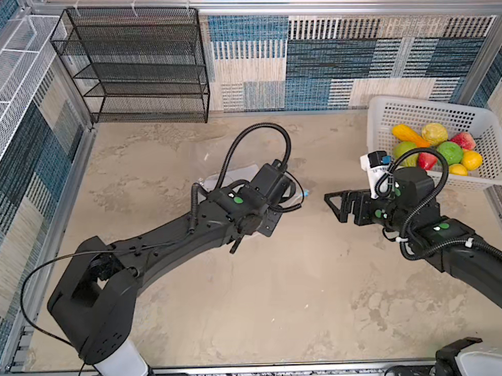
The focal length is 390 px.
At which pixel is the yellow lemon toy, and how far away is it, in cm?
(471, 160), 104.2 cm
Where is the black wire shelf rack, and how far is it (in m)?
(129, 64), 1.115 m
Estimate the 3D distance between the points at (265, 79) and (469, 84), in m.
0.62
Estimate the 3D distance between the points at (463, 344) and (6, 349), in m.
0.94
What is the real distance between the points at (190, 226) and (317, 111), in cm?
81.1
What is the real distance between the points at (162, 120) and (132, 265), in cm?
81.0
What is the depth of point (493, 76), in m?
1.09
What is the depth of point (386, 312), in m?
0.85
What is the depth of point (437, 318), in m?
0.84
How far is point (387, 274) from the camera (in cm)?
90.3
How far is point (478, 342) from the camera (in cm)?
66.7
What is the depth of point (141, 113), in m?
1.24
